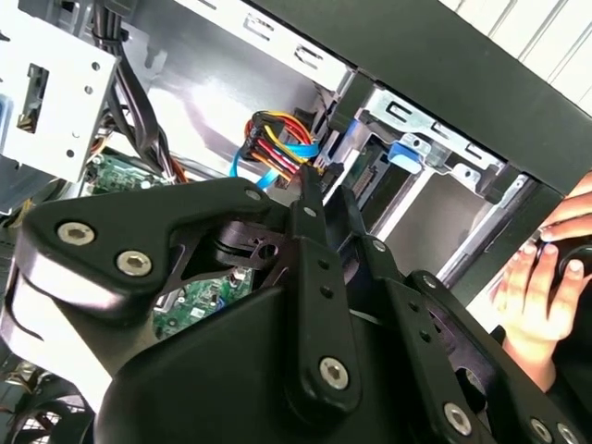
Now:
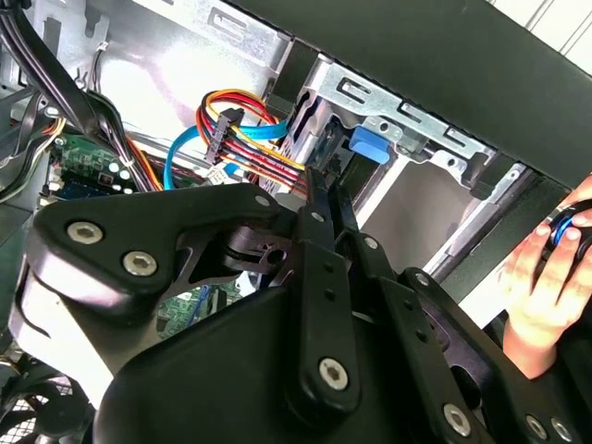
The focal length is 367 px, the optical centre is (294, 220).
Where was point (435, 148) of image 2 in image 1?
[454, 162]
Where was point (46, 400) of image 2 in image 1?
[58, 418]
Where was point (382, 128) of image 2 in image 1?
[415, 144]
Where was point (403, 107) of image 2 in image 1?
[436, 126]
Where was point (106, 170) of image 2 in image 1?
[137, 188]
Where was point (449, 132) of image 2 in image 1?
[469, 147]
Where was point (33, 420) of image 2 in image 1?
[45, 439]
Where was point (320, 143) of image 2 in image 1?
[359, 158]
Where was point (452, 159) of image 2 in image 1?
[469, 171]
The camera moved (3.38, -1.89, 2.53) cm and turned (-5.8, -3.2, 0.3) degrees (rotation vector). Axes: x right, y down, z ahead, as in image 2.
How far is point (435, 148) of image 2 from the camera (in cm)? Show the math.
In image 1: (454, 162)
Lens distortion: small
Without the rotation = (454, 162) rotated by (5.8, 3.2, -0.3) degrees = (483, 120)
Parallax in x = 483 - 435 = 48 px
Pixels from centre = 483 - 294 = 189 px
Depth = (focal length * move right - pixels from centre * move ahead) / parallax = (367 * 3.38 - 189 * 2.53) / 48 = (1240.46 - 478.17) / 48 = 762.29 / 48 = 15.9 cm
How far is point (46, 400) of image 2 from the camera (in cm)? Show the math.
In image 1: (58, 418)
Lens distortion: small
Without the rotation = (58, 418) rotated by (5.8, 3.2, -0.3) degrees = (97, 368)
Parallax in x = 97 - 46 = 51 px
Pixels from centre = 97 - 294 = -197 px
Depth = (focal length * move right - pixels from centre * move ahead) / parallax = (367 * 3.38 - (-197) * 2.53) / 51 = (1240.46 - (-498.41)) / 51 = 1738.87 / 51 = 34.1 cm
